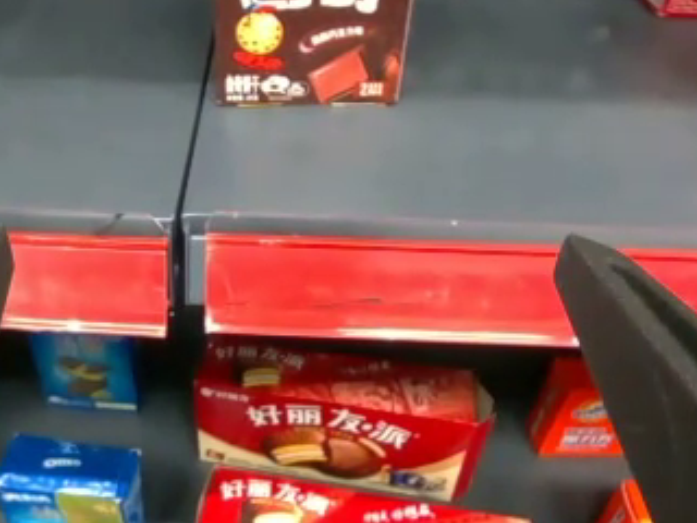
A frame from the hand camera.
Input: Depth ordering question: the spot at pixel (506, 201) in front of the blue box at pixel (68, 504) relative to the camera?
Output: Yes
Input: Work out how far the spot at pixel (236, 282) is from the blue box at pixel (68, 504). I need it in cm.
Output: 30.4 centimeters
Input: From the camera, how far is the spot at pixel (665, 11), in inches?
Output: 17.8 inches
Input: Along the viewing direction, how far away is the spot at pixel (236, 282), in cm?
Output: 26.6 centimeters
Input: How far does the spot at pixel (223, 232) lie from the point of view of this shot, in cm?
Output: 26.7 centimeters
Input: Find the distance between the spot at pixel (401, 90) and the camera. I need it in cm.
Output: 35.8 centimeters
